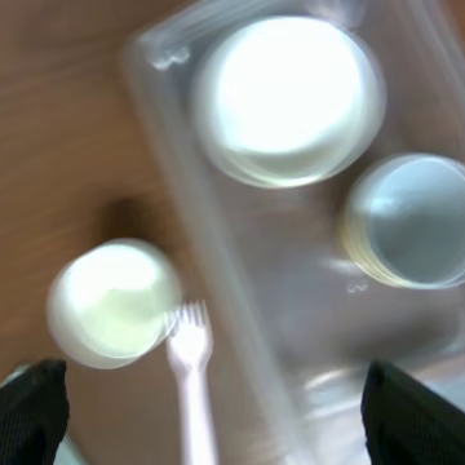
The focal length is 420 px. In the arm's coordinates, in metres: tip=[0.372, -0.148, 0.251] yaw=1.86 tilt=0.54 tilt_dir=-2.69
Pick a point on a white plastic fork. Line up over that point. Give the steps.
White plastic fork: pixel (189, 337)
Spot straight below the gripper: (236, 296)
Gap right in the picture ≈ -0.041 m
Gap up in the picture ≈ -0.035 m
Picture right, in the arm's axes = (cos(yaw), sin(yaw)) = (cos(1.86), sin(1.86)) = (-0.285, 0.958)
Picture up, in the arm's axes = (-sin(yaw), cos(yaw)) = (-0.958, -0.285)
Move = gap right × picture right + gap up × picture up = -0.041 × (-0.285, 0.958) + (-0.035) × (-0.958, -0.285) = (0.045, -0.029) m
Goal = tip + move = (0.372, -0.148) + (0.045, -0.029) = (0.417, -0.177) m
Length of the move = √(0.045² + (-0.029)²) = 0.054 m
Lined up before moving (within 0.02 m)? 0.054 ≥ 0.02, so no
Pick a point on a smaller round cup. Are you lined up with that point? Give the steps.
Smaller round cup: pixel (421, 227)
Spot straight below the gripper: (236, 296)
Gap right in the picture ≈ 0.111 m
Gap up in the picture ≈ 0.048 m
Picture right, in the arm's axes = (cos(yaw), sin(yaw)) = (cos(1.86), sin(1.86)) = (-0.285, 0.958)
Picture up, in the arm's axes = (-sin(yaw), cos(yaw)) = (-0.958, -0.285)
Move = gap right × picture right + gap up × picture up = 0.111 × (-0.285, 0.958) + 0.048 × (-0.958, -0.285) = (-0.078, 0.093) m
Goal = tip + move = (0.372, -0.148) + (-0.078, 0.093) = (0.294, -0.055) m
Length of the move = √((-0.078)² + 0.093²) = 0.121 m
Lined up (within 0.02 m)? 0.121 ≥ 0.02, so no
